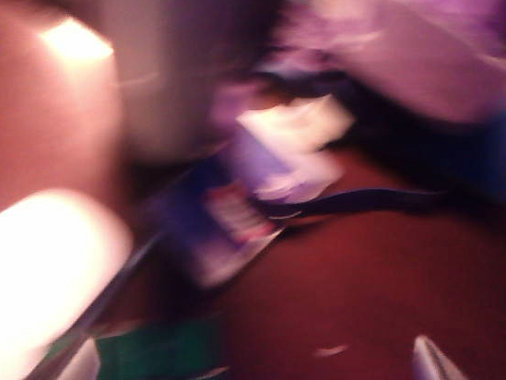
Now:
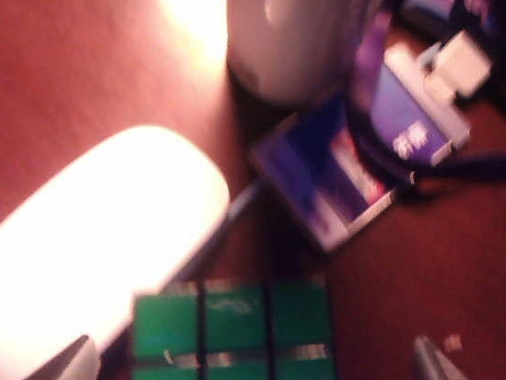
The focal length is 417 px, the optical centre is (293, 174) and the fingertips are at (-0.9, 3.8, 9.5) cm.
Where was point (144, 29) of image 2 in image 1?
[43, 108]
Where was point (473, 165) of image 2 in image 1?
[340, 200]
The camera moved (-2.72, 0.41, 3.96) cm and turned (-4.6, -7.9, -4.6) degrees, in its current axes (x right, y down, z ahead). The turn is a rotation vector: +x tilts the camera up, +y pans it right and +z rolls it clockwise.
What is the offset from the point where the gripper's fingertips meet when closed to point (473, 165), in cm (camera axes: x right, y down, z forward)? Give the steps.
Match in image 1: (340, 200)
Lens distortion: small
Corrected for the turn = (340, 200) rotated by (4.6, 7.9, 4.6) degrees = (398, 173)
Parallax in x = 398 − 473 = -75 px
Pixels from centre = 398 − 293 = 105 px
Depth = (focal length × move right − pixels from centre × move ahead) / parallax = (417 × (-2.72) − 105 × 3.96) / (-75) = (-1134.24 − 415.8) / (-75) = -1550.04 / (-75) = 20.7 cm
Right of the camera = (x − centre x) × depth / focal length = (473 − 293) × 20.7 / 417 = 8.9 cm
Down from the camera = (y − centre y) × depth / focal length = (165 − 174) × 20.7 / 417 = -0.4 cm
From the fingertips = (right, down, depth) − fingertips = (8.9, -0.4, 20.7) − (-0.9, 3.8, 9.5) = (9.8, -4.2, 11.2) cm
Between the fingers? no
